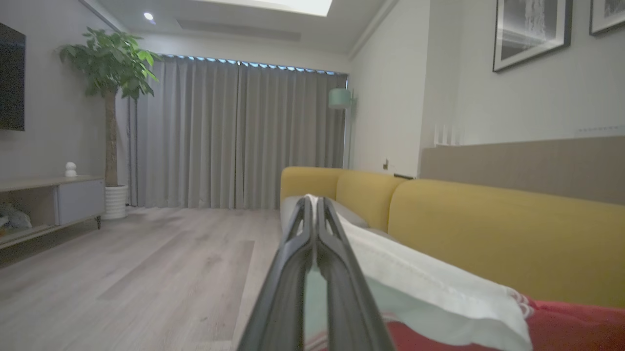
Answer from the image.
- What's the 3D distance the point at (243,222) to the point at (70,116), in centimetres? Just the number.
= 190.7
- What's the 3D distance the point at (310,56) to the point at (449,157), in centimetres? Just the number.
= 263.2
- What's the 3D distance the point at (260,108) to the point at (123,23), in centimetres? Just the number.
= 189.0
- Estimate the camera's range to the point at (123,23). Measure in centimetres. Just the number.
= 275.5
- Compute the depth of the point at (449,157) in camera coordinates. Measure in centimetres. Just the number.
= 142.6
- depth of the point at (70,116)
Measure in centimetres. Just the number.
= 211.0
